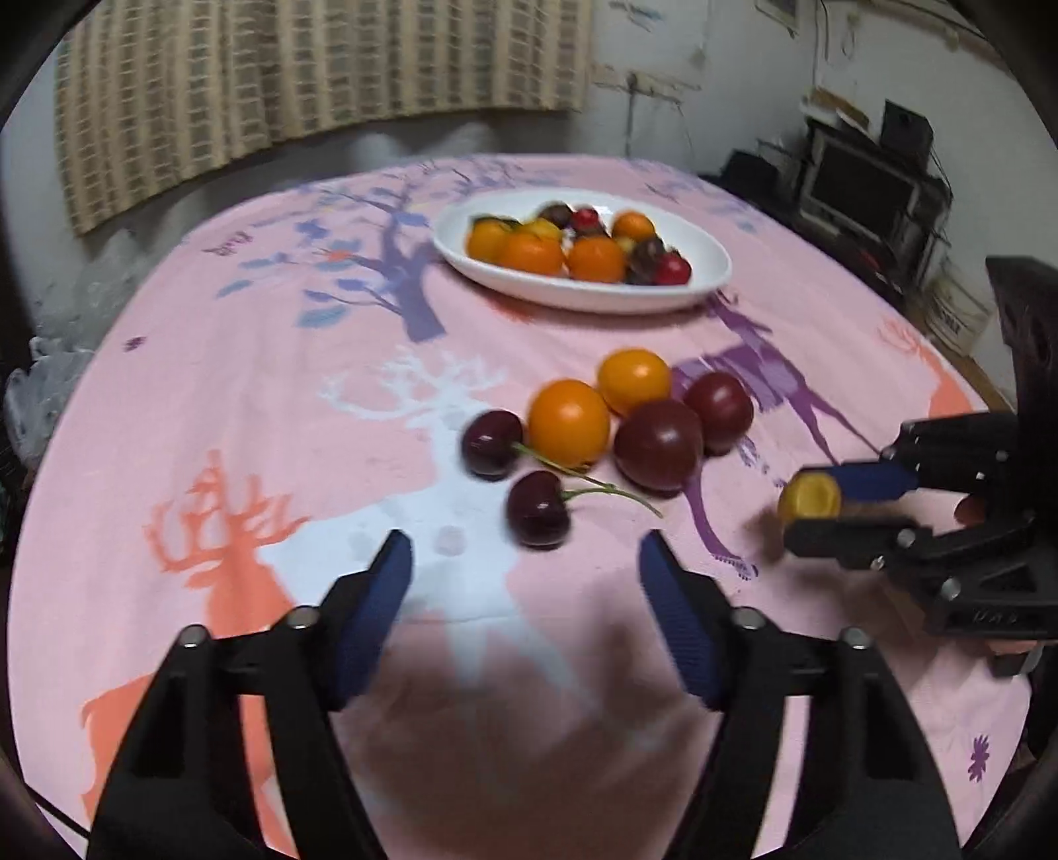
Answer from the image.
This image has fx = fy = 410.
If you read the photo like a line of English text, does the pink cloth at pixel column 277, row 404 come before or after the middle?
[A] before
[B] after
Answer: [A] before
Sorting detections by x ascending, would the pink cloth at pixel column 277, row 404 come after or before an object sitting exactly at the image centre?
[A] after
[B] before
Answer: [B] before
